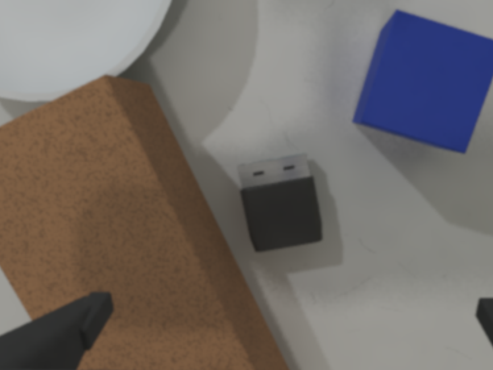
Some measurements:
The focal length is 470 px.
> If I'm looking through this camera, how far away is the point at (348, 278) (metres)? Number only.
0.208
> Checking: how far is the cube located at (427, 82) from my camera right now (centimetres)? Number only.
15.6
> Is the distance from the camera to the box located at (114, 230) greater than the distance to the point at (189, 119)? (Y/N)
N
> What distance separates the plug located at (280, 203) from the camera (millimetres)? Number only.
196
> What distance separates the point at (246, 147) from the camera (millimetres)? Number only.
207
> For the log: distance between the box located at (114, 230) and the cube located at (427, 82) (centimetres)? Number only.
12.0
